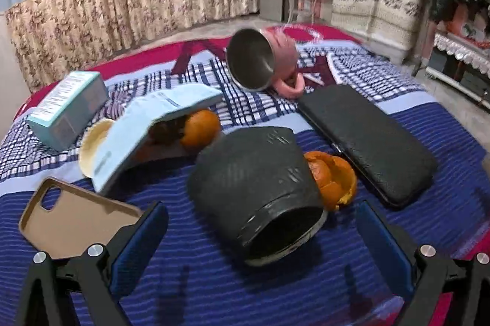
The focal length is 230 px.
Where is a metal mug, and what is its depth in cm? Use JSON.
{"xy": [261, 58], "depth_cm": 25.8}
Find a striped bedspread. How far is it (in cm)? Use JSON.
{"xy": [303, 319], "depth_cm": 10.3}
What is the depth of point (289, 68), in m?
0.267
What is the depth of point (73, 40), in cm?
141.5
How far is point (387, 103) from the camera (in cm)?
26.2
